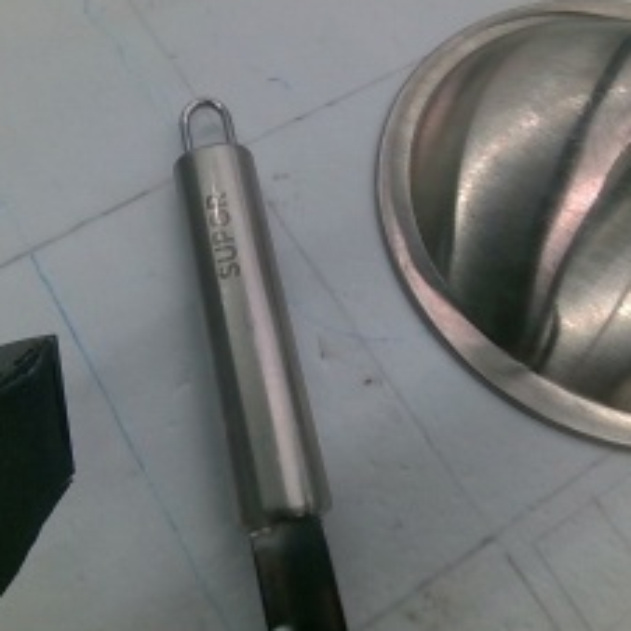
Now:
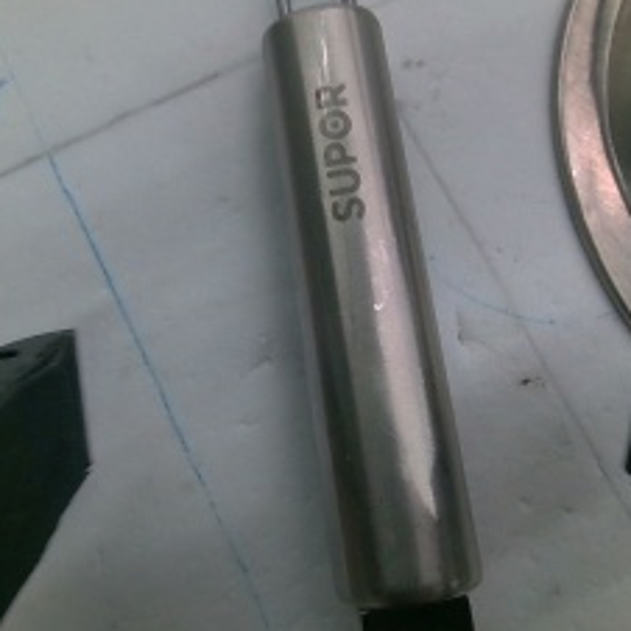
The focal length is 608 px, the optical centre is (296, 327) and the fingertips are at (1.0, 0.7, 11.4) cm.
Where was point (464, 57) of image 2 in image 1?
[315, 170]
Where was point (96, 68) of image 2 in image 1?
[63, 193]
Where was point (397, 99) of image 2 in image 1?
[268, 200]
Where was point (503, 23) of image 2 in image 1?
[341, 147]
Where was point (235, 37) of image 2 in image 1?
[158, 167]
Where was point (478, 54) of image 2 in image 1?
[325, 167]
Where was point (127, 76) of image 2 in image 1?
[84, 197]
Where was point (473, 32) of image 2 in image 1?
[321, 153]
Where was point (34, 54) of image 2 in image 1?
[19, 187]
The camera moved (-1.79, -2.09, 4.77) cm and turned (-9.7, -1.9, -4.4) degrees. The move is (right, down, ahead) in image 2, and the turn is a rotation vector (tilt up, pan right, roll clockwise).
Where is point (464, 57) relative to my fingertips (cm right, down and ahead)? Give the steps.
In image 1: (315, 170)
Lens distortion: small
Without the rotation = (315, 170) rotated by (9.7, 1.9, 4.4) degrees = (354, 57)
Disparity in x = 354 − 464 = -110 px
Pixels from centre = 354 − 296 = 58 px
Depth = (focal length × move right − pixels from centre × move ahead) ÷ disparity = (608 × (-1.79) − 58 × 4.77) ÷ (-110) = (-1088.32 − 276.66) ÷ (-110) = -1364.98 ÷ (-110) = 12.4 cm
Right of the camera = (x − centre x) × depth ÷ focal length = (464 − 296) × 12.4 ÷ 608 = 3.4 cm
Down from the camera = (y − centre y) × depth ÷ focal length = (57 − 327) × 12.4 ÷ 608 = -5.5 cm
Offset = (right, down, depth) − fingertips = (3.4, -5.5, 12.4) − (1.0, 0.7, 11.4) = (2.4, -6.2, 1.0) cm
Would the fingertips close on that exact spot? no
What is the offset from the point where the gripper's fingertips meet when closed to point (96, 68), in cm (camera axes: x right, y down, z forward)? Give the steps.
In image 1: (63, 193)
Lens distortion: small
Without the rotation = (63, 193) rotated by (9.7, 1.9, 4.4) degrees = (89, 64)
Disparity in x = 89 − 96 = -7 px, too small to triangulate
Depth ≈ 12.1 cm
Right of the camera = (x − centre x) × depth ÷ focal length = (96 − 296) × 12.1 ÷ 608 = -4.0 cm
Down from the camera = (y − centre y) × depth ÷ focal length = (68 − 327) × 12.1 ÷ 608 = -5.2 cm
Offset = (right, down, depth) − fingertips = (-4.0, -5.2, 12.1) − (1.0, 0.7, 11.4) = (-5.0, -5.9, 0.7) cm
Would the fingertips close on that exact spot? no
